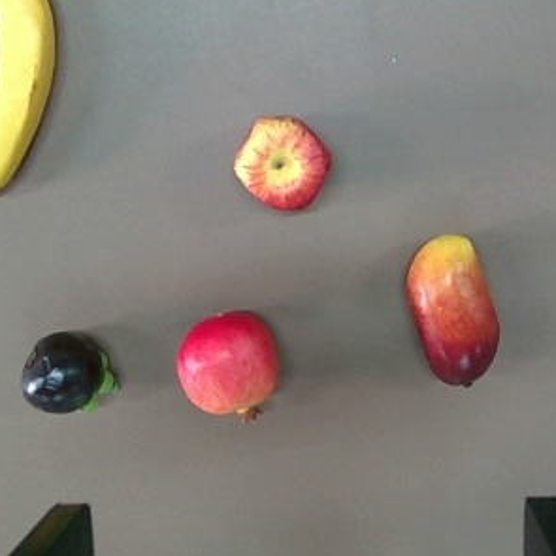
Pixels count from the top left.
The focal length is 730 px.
Q: Report the point-to-point distance between the banana seen at (17, 0) and the apple seen at (281, 164).
A: 22.3 centimetres.
Q: Does the apple seen at (281, 164) fit in 3 centimetres of space side to side? (yes/no)
A: No.
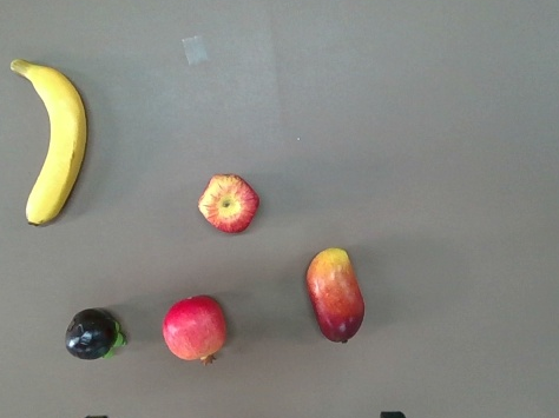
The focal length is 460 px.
Q: Report the point-to-point distance between the banana seen at (63, 101) and the apple seen at (228, 204).
A: 22.3 centimetres.
